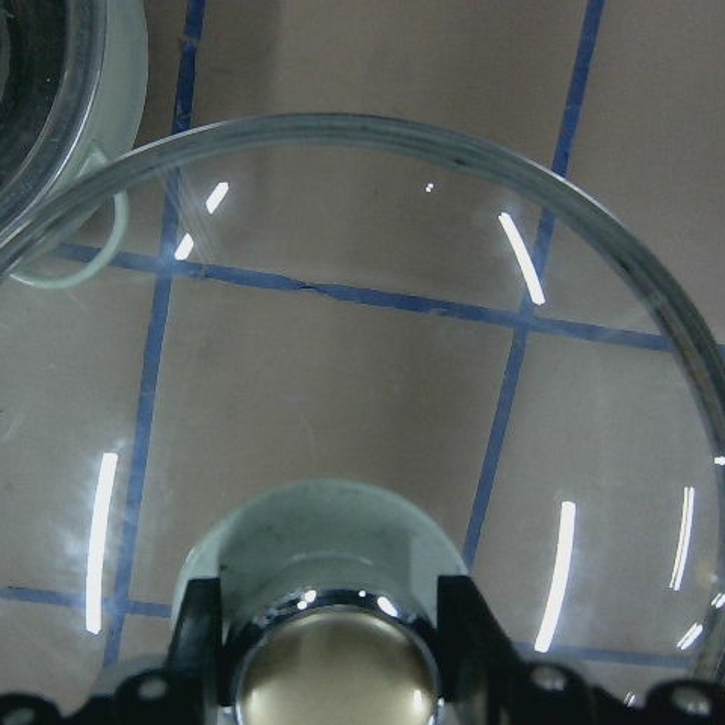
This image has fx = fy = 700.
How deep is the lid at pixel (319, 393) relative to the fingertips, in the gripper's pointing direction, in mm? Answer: 307 millimetres
